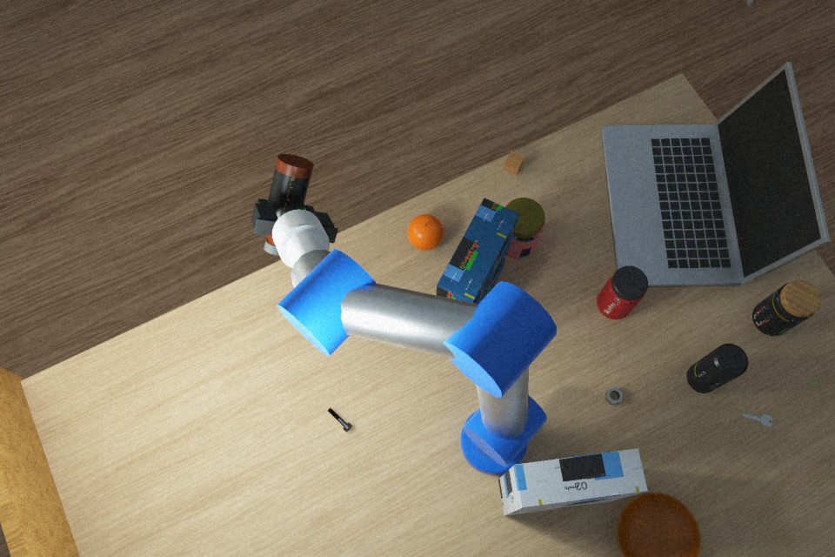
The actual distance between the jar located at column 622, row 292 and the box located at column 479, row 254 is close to 0.26 m.
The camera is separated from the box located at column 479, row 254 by 1.12 m.
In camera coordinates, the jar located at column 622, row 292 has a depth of 1.22 m.
